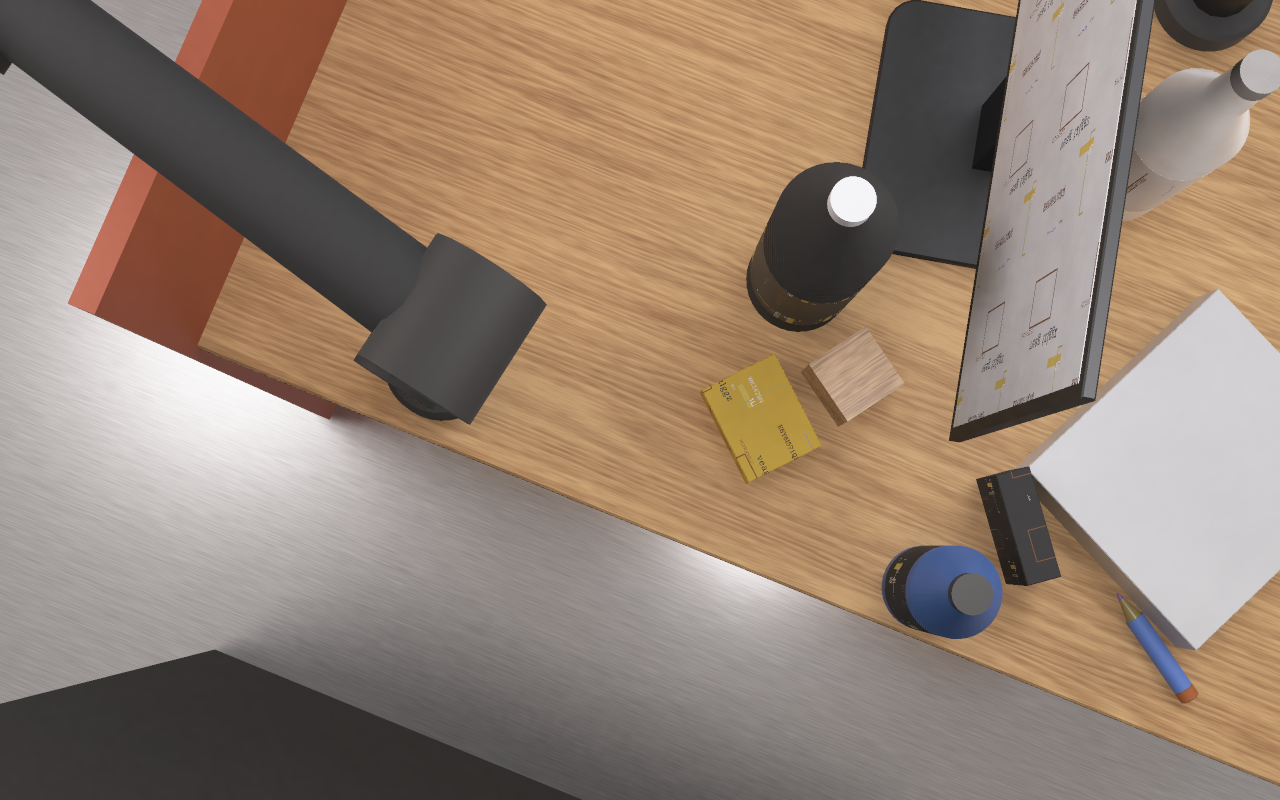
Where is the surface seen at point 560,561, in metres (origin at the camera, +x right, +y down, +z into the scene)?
(-0.098, 0.199, 1.945)

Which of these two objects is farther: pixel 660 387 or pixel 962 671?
pixel 962 671

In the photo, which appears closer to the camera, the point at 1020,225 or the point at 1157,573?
the point at 1020,225

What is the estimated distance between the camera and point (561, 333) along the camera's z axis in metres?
1.325

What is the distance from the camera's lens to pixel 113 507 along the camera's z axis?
1.943 meters

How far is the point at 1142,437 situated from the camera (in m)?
1.277

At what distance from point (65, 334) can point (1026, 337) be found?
4.476 ft

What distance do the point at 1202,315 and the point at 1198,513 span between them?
0.529 ft

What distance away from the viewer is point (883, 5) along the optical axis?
1356 millimetres

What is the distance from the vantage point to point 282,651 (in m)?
1.929

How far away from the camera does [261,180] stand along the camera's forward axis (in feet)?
2.686

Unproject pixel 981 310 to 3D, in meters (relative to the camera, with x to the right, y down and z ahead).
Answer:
(0.247, -0.065, 1.140)

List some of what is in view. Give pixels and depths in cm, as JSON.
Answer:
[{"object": "marker", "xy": [1158, 652], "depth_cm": 129.2}, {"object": "box", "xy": [1018, 527], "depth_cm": 124.6}]

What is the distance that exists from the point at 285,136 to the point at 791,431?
1.611 feet

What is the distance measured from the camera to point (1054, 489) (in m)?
1.272

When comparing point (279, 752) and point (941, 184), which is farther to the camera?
point (279, 752)

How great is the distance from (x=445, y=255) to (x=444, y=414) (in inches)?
19.44

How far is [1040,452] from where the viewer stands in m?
1.286
